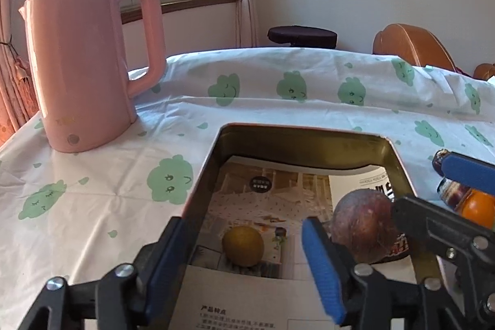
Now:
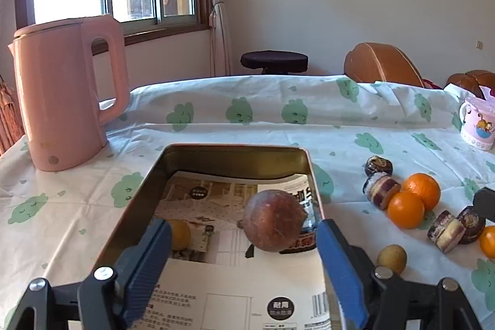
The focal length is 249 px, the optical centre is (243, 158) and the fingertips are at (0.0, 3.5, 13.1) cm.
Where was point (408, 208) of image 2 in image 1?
[482, 212]
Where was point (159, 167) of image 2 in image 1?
[215, 151]
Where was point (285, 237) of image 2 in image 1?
[384, 248]
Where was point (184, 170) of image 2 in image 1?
[240, 155]
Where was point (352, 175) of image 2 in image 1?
[421, 168]
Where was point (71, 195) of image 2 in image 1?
[95, 183]
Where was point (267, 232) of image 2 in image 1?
[368, 243]
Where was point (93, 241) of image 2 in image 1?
[127, 247]
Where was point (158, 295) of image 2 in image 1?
[224, 324]
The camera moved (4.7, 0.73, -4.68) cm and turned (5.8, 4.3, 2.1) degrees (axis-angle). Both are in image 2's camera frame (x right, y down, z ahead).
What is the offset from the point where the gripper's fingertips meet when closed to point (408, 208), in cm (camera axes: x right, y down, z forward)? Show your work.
Match in image 1: (482, 212)
Lens distortion: too large to triangulate
Depth ~ 19.4 cm
Right of the camera ~ 15.5 cm
Down from the camera ~ 4.6 cm
Offset = (right, down, depth) - fingertips = (15.5, 4.6, 19.4) - (0.0, 3.5, 13.1) = (15.5, 1.1, 6.3) cm
If I closed now, would that point be between the fingertips? no
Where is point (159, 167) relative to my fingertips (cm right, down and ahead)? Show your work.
Match in image 1: (215, 151)
Lens distortion: too large to triangulate
Depth ~ 23.7 cm
Right of the camera ~ -8.3 cm
Down from the camera ~ 0.8 cm
Offset = (right, down, depth) - fingertips = (-8.3, 0.8, 23.7) - (0.0, 3.5, 13.1) = (-8.3, -2.7, 10.6) cm
If I closed now, would that point be between the fingertips? no
